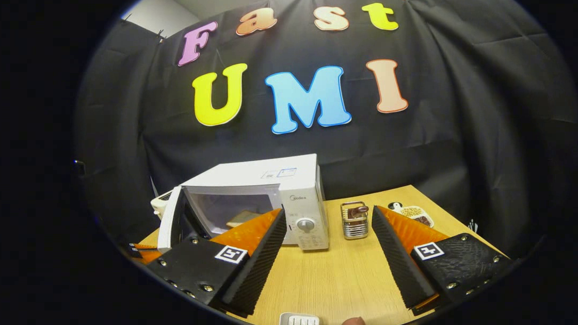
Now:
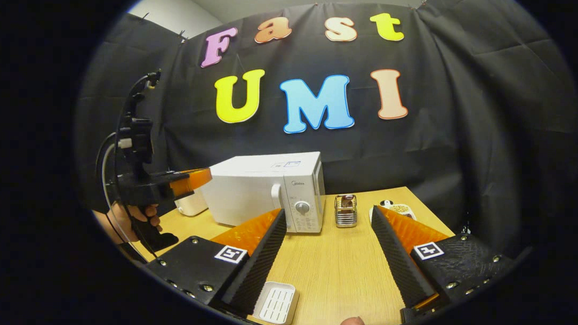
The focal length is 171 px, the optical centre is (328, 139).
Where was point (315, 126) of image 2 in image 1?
[307, 124]
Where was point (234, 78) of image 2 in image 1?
[213, 75]
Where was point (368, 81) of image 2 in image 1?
[364, 72]
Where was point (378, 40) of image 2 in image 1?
[372, 30]
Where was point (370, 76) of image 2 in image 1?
[365, 67]
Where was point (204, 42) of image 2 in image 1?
[182, 39]
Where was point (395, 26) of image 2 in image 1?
[388, 15]
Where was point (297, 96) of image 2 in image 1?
[286, 91]
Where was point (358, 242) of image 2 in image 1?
[373, 255]
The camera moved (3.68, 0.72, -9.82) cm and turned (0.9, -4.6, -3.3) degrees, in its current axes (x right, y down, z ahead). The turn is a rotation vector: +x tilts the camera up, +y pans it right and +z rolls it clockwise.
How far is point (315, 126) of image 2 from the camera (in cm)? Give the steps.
In image 1: (307, 124)
Lens distortion: small
Without the rotation = (307, 124) rotated by (-0.9, 4.6, 3.3) degrees = (322, 126)
Parallax in x = 322 - 315 = 7 px, too small to triangulate
Depth by eye: about 81.6 cm
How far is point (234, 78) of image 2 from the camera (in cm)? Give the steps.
In image 1: (213, 75)
Lens distortion: too large to triangulate
Depth by eye: about 80.2 cm
